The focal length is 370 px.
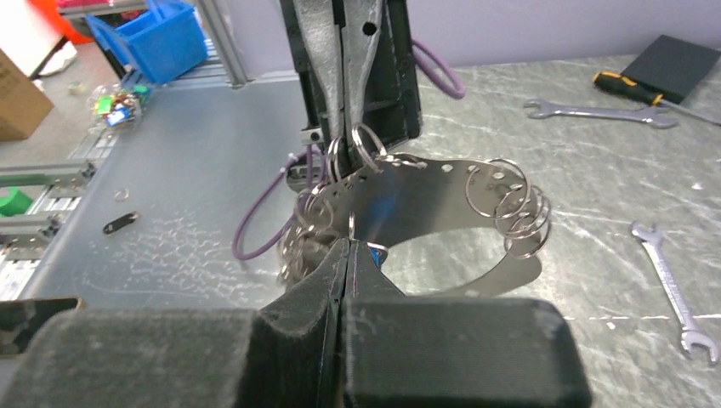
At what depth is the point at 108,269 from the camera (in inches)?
20.26

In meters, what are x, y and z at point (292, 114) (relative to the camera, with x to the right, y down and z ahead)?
(-0.138, -0.162, 0.679)

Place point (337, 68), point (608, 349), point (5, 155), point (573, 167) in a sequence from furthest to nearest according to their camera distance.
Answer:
point (5, 155), point (573, 167), point (608, 349), point (337, 68)

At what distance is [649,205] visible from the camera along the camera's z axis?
48.8 cm

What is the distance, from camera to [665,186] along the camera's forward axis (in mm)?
503

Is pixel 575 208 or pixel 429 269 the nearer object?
pixel 429 269

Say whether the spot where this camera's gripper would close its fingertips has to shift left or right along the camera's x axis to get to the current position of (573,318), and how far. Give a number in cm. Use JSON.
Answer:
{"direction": "right", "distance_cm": 23.8}

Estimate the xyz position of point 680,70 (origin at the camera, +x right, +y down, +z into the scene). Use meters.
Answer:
(0.523, -0.219, 0.608)

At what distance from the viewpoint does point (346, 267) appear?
0.358ft

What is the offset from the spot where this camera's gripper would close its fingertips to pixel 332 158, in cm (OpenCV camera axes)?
(-0.9, -3.7, 0.9)

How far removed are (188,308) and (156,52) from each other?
1.824ft

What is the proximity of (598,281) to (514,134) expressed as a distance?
10.32 inches

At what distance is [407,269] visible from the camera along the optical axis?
46.9 cm

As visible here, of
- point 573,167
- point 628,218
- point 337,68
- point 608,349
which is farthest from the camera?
point 573,167

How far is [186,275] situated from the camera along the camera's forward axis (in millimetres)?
495

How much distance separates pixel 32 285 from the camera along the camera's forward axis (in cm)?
51.5

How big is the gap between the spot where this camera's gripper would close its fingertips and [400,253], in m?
0.343

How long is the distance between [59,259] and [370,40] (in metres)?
0.599

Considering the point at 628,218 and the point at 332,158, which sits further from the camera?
the point at 628,218

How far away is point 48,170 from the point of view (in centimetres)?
63.0

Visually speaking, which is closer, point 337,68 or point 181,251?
point 337,68

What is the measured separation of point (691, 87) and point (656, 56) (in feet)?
0.295

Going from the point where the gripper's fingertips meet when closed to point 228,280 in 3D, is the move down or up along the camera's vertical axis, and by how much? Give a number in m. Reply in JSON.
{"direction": "down", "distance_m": 0.085}

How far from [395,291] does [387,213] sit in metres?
0.072

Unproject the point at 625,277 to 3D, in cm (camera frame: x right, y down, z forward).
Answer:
(30.6, 8.9, 43.3)

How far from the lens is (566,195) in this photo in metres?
0.513

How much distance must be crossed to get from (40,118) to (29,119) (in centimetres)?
7.1
